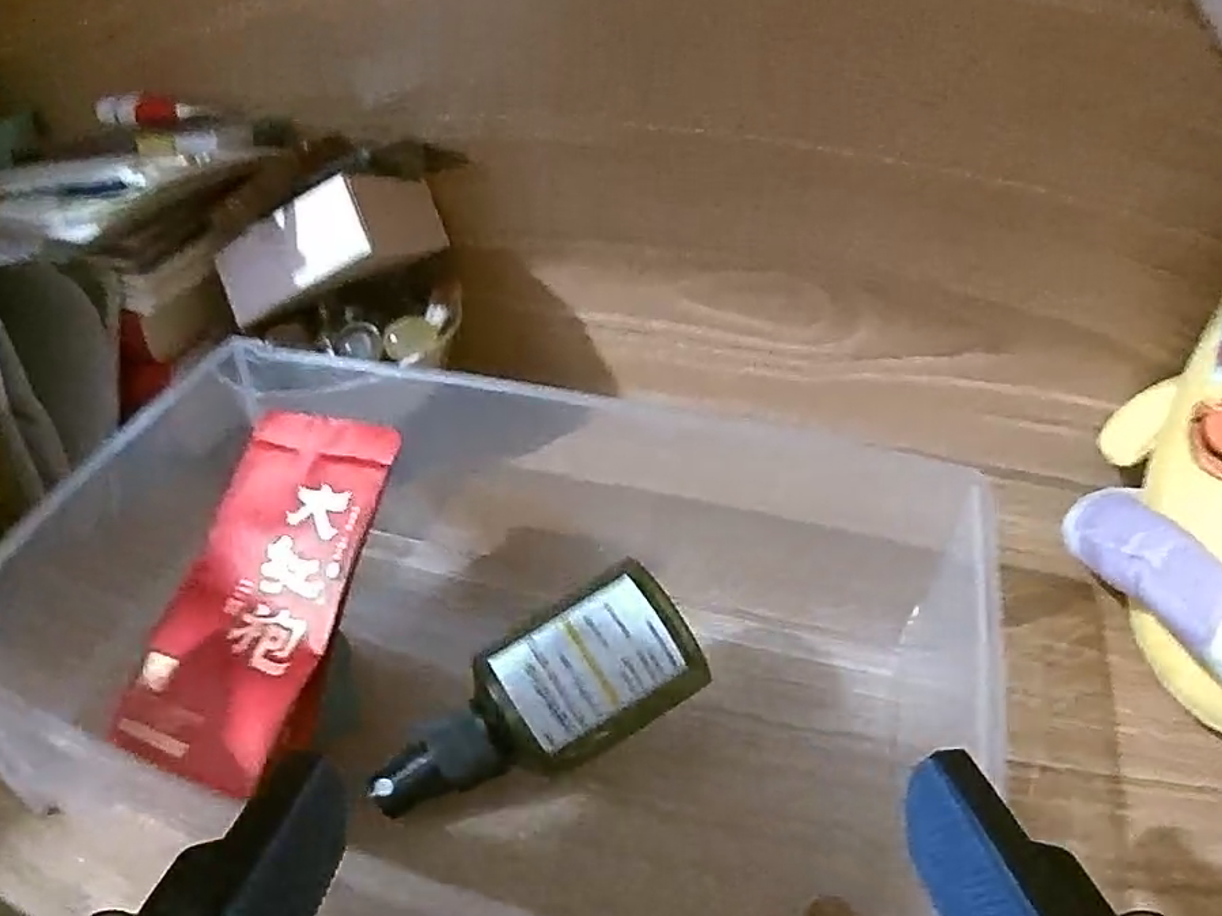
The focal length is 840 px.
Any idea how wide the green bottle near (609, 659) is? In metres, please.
0.036 metres.
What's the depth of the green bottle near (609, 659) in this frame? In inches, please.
8.1 inches.
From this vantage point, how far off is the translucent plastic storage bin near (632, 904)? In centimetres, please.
20.5 centimetres.
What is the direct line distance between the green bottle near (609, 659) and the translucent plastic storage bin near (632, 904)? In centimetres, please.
6.6 centimetres.
